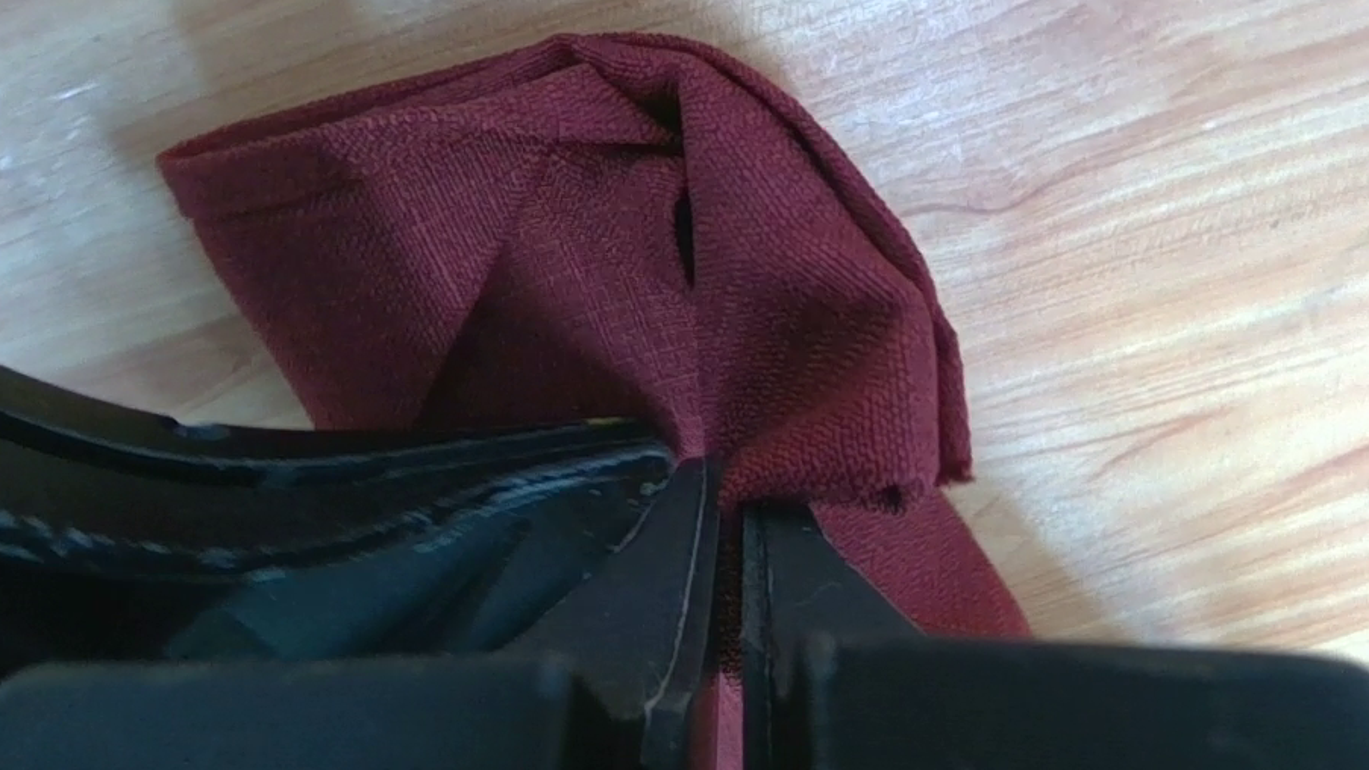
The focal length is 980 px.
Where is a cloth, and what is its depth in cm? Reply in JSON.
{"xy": [549, 235], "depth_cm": 15.9}
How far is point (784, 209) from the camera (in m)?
0.14
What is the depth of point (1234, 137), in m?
0.17
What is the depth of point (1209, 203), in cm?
17.8
